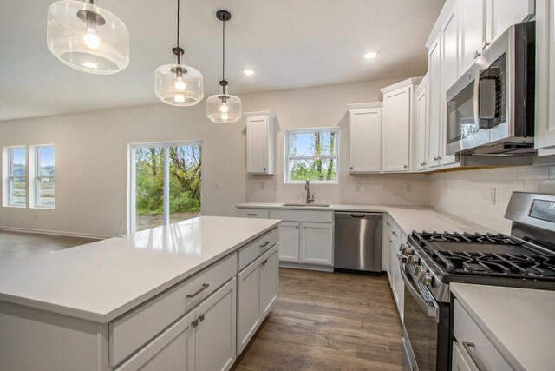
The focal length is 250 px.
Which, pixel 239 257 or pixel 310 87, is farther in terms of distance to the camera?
pixel 310 87

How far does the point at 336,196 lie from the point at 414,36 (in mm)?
2288

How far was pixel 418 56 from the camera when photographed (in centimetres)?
306

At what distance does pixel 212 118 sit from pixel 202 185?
7.85 feet

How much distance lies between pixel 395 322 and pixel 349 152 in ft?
7.72

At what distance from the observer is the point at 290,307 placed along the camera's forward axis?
8.16ft

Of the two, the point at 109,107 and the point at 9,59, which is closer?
the point at 9,59

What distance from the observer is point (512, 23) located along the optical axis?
41.4 inches

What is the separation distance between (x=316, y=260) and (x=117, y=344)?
2902 mm

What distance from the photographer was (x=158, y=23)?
2.47 meters

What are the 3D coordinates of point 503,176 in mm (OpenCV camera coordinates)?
(1601, -61, 1739)

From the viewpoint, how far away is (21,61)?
325 centimetres

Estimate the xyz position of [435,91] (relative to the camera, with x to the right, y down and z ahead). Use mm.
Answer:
(1375, -814, 2133)

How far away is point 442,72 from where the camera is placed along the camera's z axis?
1.96m

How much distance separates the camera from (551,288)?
877 mm

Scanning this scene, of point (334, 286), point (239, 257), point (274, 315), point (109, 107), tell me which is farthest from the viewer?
point (109, 107)

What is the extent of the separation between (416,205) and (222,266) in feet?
10.5

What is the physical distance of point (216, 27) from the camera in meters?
2.51

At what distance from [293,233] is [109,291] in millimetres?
2790

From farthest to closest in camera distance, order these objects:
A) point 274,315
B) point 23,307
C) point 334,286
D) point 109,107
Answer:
point 109,107
point 334,286
point 274,315
point 23,307

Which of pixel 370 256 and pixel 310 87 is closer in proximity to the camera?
pixel 370 256

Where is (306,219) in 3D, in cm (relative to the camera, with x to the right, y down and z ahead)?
(41, 48, 345)

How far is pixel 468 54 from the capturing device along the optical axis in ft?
4.86
